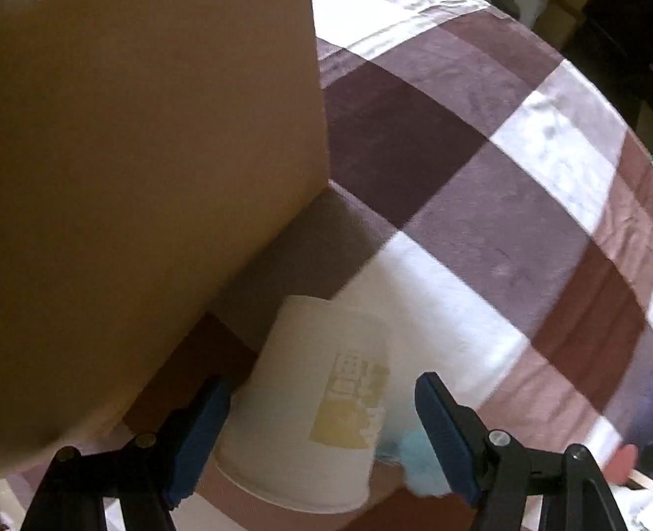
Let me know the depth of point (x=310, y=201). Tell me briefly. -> I'd say 167 mm.
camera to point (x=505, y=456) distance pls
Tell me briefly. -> I'd say 60 mm.
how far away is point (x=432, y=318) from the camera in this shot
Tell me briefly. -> That's 156 mm.
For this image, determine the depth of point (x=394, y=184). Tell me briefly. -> The camera is 169 mm from point (x=394, y=184).
